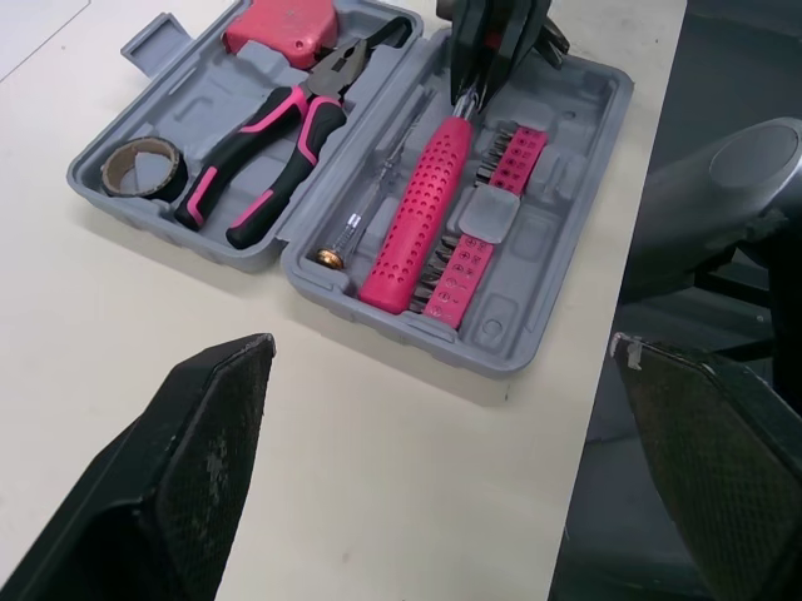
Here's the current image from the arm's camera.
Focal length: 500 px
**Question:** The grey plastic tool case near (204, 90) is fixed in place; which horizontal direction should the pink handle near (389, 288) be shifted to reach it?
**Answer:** left

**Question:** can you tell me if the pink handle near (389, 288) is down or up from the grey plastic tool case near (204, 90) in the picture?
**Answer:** down

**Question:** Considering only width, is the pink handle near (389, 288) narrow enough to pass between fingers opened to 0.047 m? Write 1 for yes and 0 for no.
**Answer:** 1

